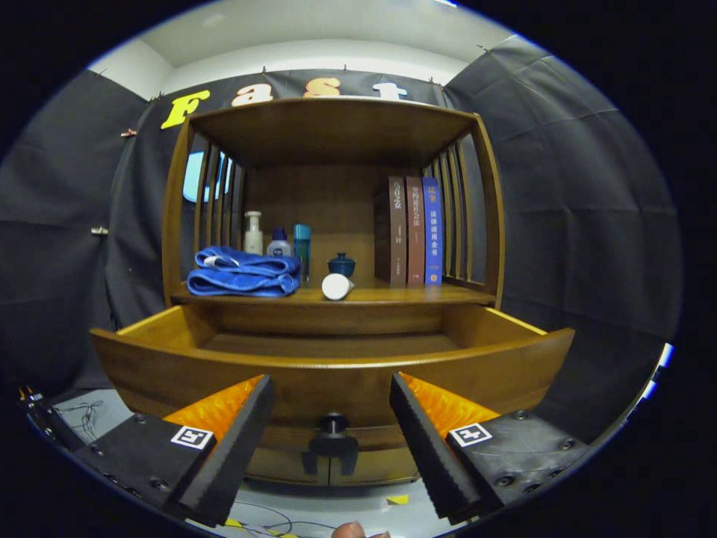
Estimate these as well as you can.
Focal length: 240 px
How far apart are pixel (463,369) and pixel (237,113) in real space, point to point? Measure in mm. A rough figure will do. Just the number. 526
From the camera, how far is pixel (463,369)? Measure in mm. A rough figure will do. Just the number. 169
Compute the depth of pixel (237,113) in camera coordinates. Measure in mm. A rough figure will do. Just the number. 308
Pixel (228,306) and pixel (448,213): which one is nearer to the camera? pixel (228,306)
